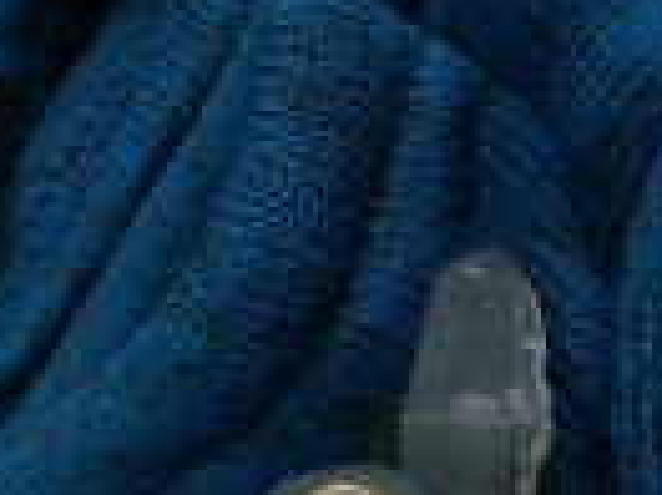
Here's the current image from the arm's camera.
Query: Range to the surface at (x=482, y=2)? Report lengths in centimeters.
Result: 11
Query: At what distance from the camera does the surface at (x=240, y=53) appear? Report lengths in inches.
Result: 5
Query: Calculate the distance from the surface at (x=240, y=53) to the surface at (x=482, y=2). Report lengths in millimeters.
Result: 31
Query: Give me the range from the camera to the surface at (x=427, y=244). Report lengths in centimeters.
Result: 11
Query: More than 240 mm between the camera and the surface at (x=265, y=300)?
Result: no
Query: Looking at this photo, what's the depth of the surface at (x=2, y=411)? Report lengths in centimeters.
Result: 16
